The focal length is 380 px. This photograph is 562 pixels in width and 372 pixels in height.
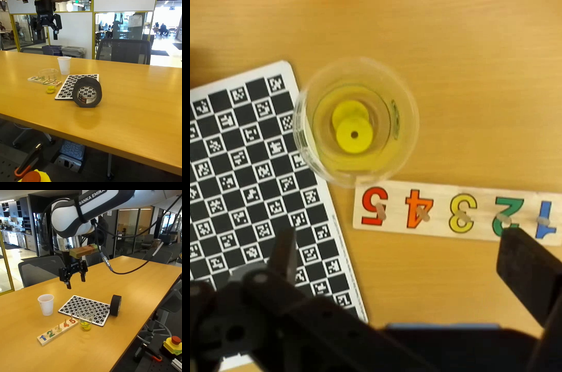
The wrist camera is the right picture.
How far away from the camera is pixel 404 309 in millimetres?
429

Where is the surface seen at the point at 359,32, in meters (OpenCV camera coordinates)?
(-0.017, -0.153, 0.380)

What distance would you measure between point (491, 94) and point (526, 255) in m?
0.283

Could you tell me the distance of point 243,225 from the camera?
389 mm

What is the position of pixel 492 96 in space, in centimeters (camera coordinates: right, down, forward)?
(11.4, -8.9, 39.7)

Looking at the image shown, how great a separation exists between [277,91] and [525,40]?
0.247 metres

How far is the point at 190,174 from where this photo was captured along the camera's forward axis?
376mm

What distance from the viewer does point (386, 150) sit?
399 millimetres

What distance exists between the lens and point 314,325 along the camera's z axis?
86 millimetres

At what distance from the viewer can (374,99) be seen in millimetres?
390

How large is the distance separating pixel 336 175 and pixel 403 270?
12.8 cm

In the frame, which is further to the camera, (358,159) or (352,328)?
(358,159)

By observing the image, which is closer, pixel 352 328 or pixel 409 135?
pixel 352 328

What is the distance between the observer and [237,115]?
1.226ft

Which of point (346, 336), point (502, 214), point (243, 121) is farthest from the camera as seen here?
point (502, 214)

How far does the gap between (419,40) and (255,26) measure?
165 mm

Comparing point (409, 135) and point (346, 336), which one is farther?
point (409, 135)

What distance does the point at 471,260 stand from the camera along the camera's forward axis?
0.424 metres

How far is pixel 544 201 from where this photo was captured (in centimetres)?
40.5

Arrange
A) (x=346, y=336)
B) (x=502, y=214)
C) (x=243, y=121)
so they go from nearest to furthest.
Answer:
(x=346, y=336) → (x=243, y=121) → (x=502, y=214)

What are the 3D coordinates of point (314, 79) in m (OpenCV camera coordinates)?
(-0.063, -0.109, 0.384)

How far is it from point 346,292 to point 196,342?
333mm
